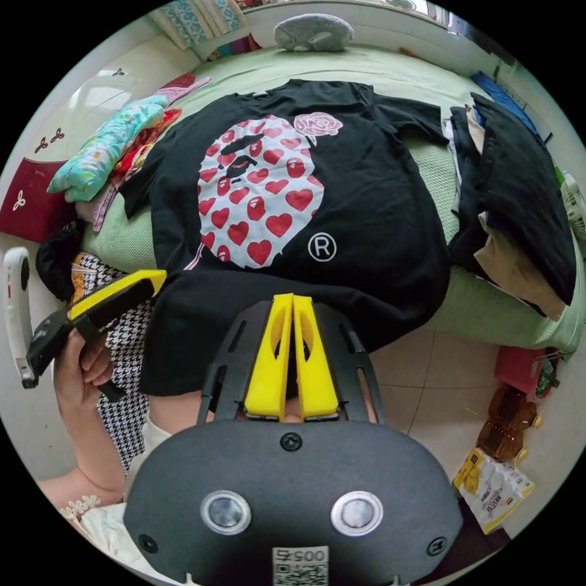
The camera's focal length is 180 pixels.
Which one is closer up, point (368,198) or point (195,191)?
point (368,198)
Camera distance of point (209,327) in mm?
roughly 207 mm
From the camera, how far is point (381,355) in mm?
roughly 617 mm
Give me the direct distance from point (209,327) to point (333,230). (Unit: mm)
roughly 204 mm
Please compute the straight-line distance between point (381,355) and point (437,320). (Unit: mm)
roughly 447 mm
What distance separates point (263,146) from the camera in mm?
roughly 272 mm
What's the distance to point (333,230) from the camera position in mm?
roughly 235 mm
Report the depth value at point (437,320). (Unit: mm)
roughly 231 mm
